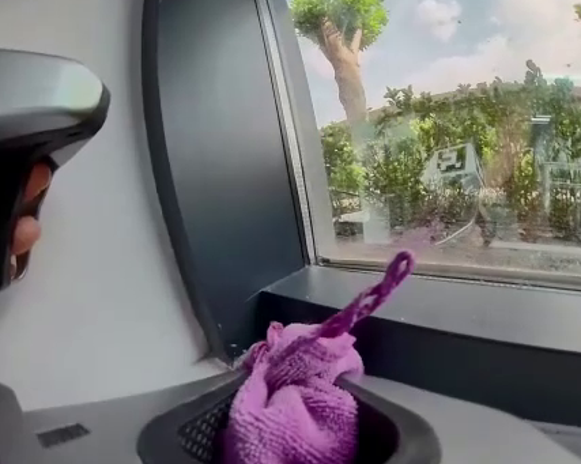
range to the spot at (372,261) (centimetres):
18.4
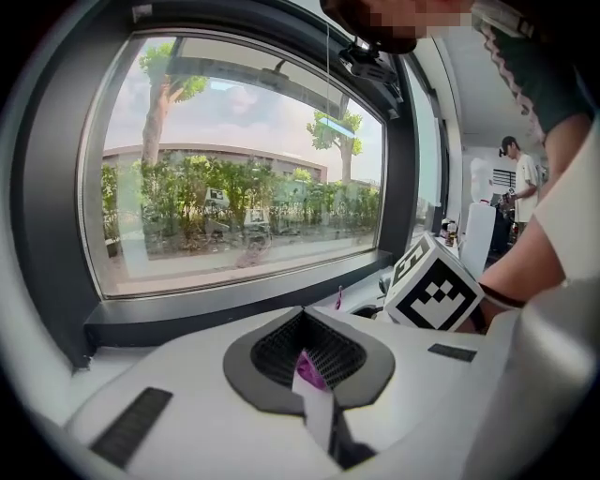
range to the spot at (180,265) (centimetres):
22.5
